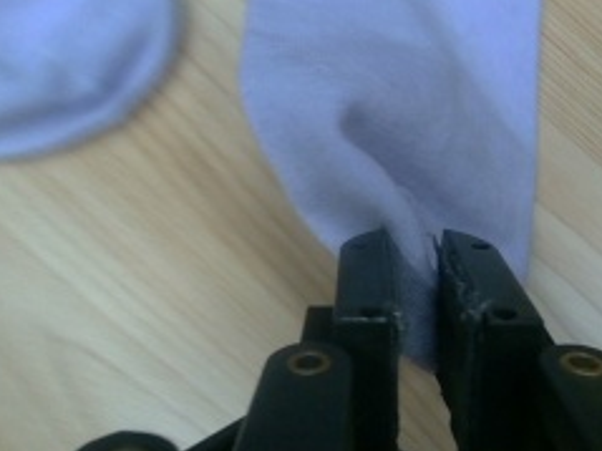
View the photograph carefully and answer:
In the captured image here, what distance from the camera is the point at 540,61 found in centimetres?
14.8

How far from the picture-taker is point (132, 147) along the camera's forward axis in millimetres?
150

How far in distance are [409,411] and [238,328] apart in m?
0.05

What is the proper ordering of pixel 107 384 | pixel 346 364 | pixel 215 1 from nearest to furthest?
pixel 346 364 → pixel 107 384 → pixel 215 1

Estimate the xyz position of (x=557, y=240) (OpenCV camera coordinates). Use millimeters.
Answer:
(67, 4, 136)

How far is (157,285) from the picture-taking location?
0.14 metres

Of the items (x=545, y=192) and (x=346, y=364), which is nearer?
(x=346, y=364)

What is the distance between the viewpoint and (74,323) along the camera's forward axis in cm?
14.0

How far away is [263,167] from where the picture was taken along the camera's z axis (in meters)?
0.15

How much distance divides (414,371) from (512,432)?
0.195 ft

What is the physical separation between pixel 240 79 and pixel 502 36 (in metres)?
0.07

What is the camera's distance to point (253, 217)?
0.470 ft

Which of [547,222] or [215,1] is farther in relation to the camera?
[215,1]

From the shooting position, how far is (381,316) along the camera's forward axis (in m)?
0.07

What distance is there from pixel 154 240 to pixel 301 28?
0.214 ft

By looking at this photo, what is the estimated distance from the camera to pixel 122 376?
0.446ft

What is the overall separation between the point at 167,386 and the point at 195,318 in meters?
0.02

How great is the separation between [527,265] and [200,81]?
0.326 ft

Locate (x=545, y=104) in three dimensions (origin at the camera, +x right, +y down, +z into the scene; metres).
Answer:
(0.067, -0.033, 0.145)

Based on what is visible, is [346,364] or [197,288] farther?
[197,288]

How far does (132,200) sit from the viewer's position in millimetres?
146

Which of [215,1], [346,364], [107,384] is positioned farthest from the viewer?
[215,1]

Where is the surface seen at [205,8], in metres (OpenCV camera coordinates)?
(-0.026, -0.060, 0.158)
